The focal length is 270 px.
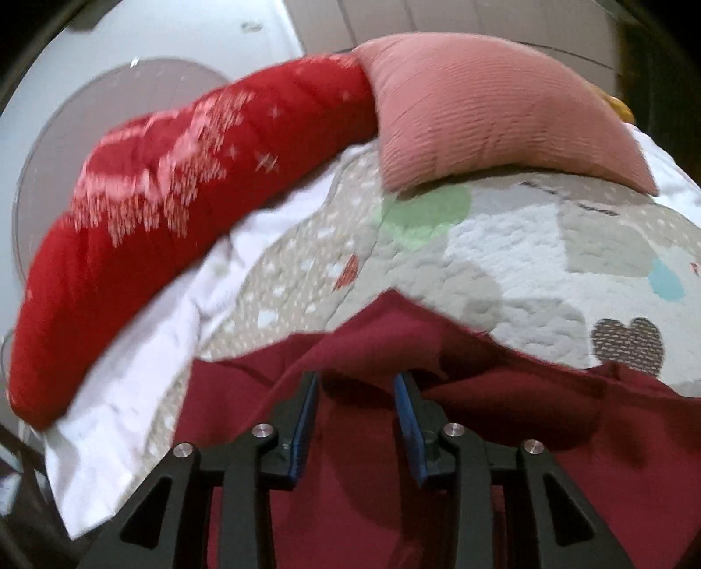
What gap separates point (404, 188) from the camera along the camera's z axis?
22.5cm

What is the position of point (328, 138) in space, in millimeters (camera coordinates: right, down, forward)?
(-34, -251, 336)

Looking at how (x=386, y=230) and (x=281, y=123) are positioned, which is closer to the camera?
(x=386, y=230)

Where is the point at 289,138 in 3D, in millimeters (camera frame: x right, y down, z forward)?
(-83, -228, 299)

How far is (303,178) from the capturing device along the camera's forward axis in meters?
0.356

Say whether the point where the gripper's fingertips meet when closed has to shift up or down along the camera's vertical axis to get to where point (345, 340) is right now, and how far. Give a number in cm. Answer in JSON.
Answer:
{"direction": "up", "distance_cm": 2.1}

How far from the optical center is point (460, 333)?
0.413 ft

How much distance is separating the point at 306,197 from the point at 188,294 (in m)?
0.185

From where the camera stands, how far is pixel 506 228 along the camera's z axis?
0.638 feet

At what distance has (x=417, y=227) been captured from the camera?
22.0 cm

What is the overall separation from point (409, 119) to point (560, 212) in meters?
0.164

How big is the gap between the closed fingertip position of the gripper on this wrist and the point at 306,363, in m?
0.031

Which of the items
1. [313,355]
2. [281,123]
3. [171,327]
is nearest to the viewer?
[313,355]

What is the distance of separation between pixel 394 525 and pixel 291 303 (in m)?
0.173

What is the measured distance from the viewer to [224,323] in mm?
216

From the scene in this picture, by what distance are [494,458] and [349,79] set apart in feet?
1.637

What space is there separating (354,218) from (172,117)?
0.368 m

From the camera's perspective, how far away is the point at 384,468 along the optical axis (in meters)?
0.110

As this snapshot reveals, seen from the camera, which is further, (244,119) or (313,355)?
(244,119)

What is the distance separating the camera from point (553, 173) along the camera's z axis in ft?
0.715

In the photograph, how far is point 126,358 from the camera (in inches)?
9.69

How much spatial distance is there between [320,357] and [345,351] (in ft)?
0.049

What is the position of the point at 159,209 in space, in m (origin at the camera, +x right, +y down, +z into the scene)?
(-0.214, -0.113, 0.231)

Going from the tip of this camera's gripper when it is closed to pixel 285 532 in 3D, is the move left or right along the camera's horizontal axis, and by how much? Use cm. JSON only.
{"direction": "left", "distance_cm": 3.4}

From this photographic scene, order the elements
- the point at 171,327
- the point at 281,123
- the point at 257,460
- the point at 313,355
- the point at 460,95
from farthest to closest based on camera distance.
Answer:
the point at 281,123
the point at 171,327
the point at 460,95
the point at 313,355
the point at 257,460

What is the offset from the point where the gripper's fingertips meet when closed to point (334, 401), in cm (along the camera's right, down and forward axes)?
(-1.0, 1.0, 0.6)
